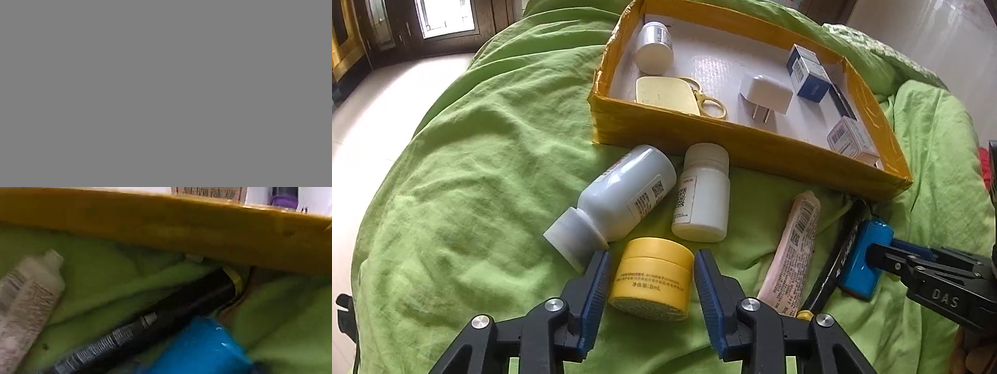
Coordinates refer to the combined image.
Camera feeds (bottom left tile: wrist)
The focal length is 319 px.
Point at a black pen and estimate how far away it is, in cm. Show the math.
Pixel: (119, 341)
Edge pixels: (102, 335), (119, 365)
Apparent span = sqrt((119 - 102)^2 + (365 - 335)^2) = 34 px
Actual span ≈ 1.4 cm
Depth = focal length * actual span / apparent span = 319 * 1.4 / 34 = 13.1 cm
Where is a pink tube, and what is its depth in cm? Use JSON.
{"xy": [4, 326], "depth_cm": 13.1}
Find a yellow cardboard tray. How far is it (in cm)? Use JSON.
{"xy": [139, 222], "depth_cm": 12.5}
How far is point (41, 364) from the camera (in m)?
0.134
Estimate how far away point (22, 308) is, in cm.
13.3
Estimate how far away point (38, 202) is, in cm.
12.3
